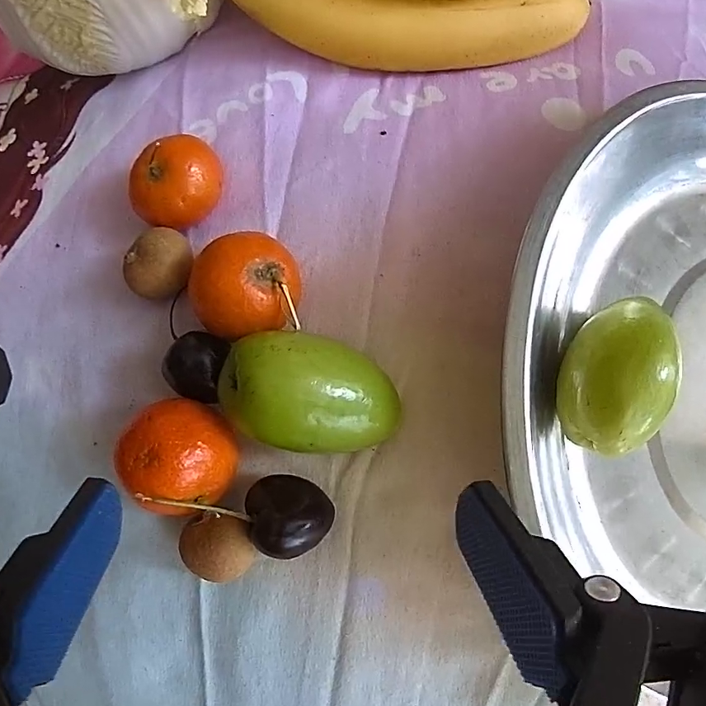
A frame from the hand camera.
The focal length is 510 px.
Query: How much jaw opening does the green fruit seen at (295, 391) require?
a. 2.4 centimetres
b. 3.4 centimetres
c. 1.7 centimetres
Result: b
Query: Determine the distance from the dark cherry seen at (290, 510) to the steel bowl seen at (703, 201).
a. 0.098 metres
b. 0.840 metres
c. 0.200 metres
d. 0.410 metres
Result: c
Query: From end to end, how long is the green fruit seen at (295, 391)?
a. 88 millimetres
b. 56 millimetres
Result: b
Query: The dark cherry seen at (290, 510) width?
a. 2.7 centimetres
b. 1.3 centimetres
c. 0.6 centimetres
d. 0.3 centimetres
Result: a
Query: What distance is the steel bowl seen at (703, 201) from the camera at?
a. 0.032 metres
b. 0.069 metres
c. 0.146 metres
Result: c
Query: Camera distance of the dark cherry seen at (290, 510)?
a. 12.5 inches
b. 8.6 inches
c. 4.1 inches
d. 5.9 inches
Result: d
